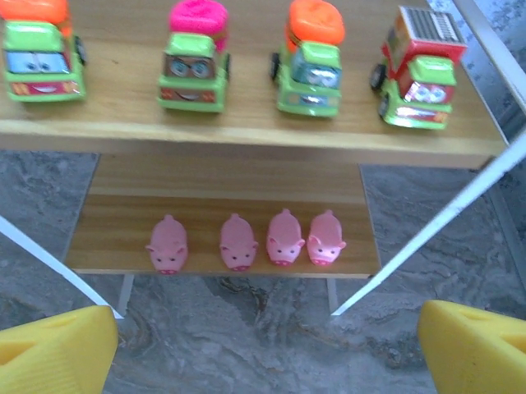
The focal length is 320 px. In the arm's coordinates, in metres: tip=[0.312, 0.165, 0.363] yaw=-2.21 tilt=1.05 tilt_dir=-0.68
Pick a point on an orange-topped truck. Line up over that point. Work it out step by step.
Orange-topped truck: at (44, 57)
Where the gripper would land: (249, 393)
Error right in the image: about -0.092 m
Error up in the image: about 0.102 m
Image right, in the arm's axes = (cos(yaw), sin(yaw)) = (cos(-2.21), sin(-2.21)) = (-0.597, -0.803)
Image up, in the arm's axes = (-sin(yaw), cos(yaw)) = (0.803, -0.597)
Move = error right * image right + error up * image up = -0.092 * (-0.597, -0.803) + 0.102 * (0.803, -0.597) = (0.137, 0.013) m
New position = tip + move = (0.312, 0.165) + (0.137, 0.013) = (0.449, 0.178) m
Length of the move = sqrt(0.137^2 + 0.013^2) = 0.138 m
Lined up before moving (within 0.02 m)? 0.138 >= 0.02, so no
